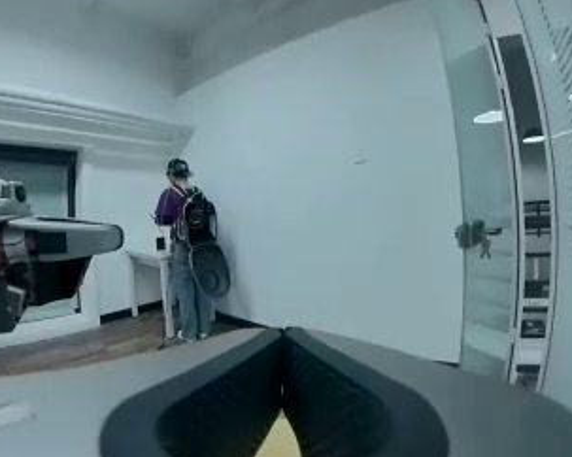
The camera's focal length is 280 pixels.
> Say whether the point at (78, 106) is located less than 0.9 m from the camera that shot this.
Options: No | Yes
No
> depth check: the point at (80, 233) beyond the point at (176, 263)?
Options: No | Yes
No
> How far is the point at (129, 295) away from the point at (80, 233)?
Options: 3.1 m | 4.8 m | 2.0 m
3.1 m
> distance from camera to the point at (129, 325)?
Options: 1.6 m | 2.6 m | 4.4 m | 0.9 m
2.6 m
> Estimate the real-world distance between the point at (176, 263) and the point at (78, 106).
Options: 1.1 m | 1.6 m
1.6 m
